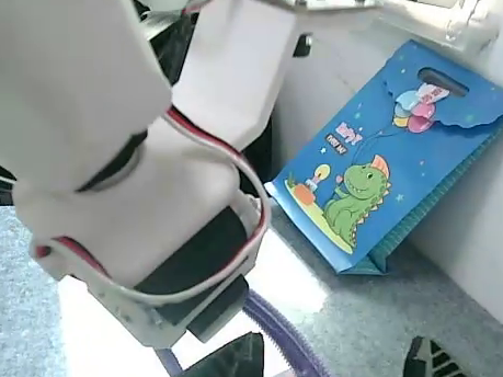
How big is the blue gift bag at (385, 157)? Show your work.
Physical size ≈ 24.6 cm
Edges: (312, 243), (463, 67)
Apparent size = √((463 - 312)² + (243 - 67)²) = 232 px
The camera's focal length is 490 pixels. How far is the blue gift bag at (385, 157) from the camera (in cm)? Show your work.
Depth = focal length × physical size / apparent size = 490 × 24.6 / 232 = 52.0 cm
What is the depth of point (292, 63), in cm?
82.8
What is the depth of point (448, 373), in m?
0.109
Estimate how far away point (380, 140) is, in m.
0.545
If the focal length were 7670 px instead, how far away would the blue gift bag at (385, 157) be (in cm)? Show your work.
Depth = focal length × physical size / apparent size = 7670 × 24.6 / 232 = 813.3 cm
